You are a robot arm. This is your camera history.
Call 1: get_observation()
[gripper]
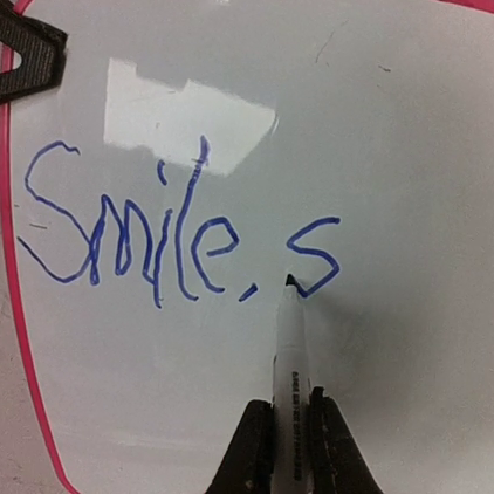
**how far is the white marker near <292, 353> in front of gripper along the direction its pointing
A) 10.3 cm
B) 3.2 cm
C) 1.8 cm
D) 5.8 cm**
C

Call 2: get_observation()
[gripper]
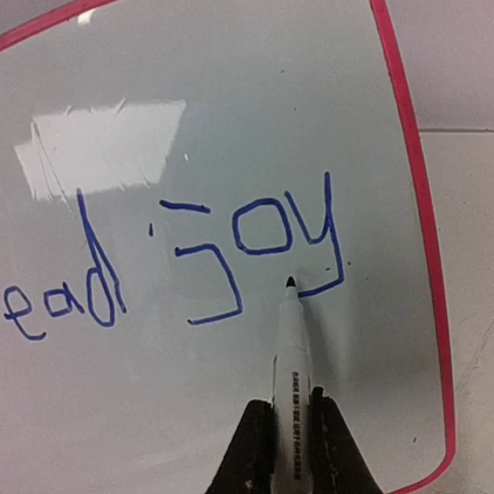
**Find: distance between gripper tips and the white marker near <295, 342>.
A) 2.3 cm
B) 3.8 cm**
A

